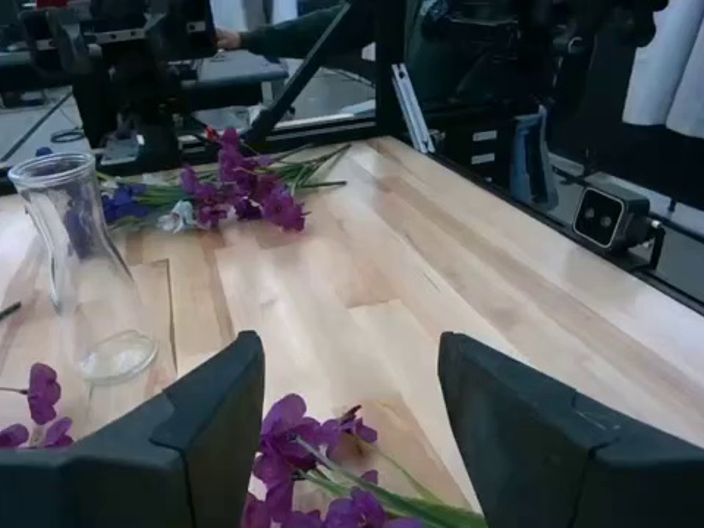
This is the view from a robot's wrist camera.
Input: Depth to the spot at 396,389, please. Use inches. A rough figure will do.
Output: 12 in.
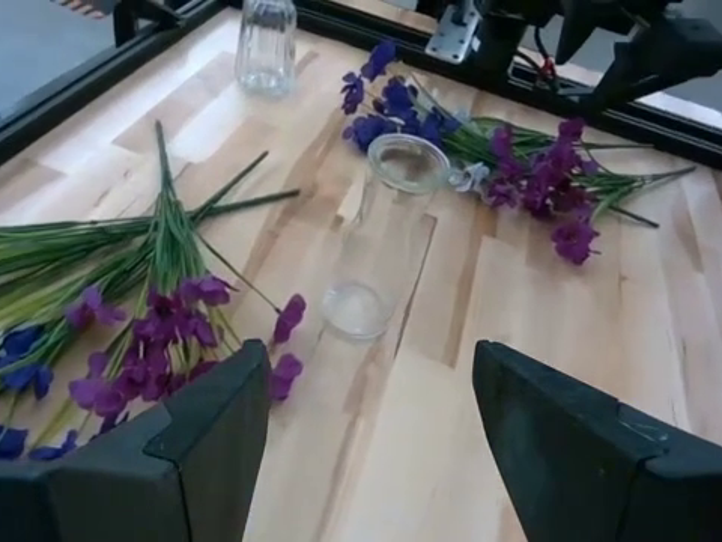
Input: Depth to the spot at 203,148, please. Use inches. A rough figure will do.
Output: 18 in.
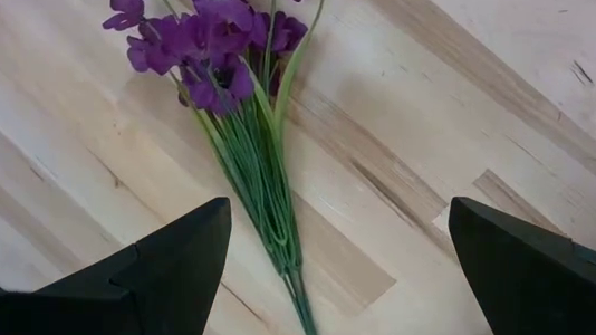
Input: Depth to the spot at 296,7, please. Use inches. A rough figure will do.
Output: 8 in.
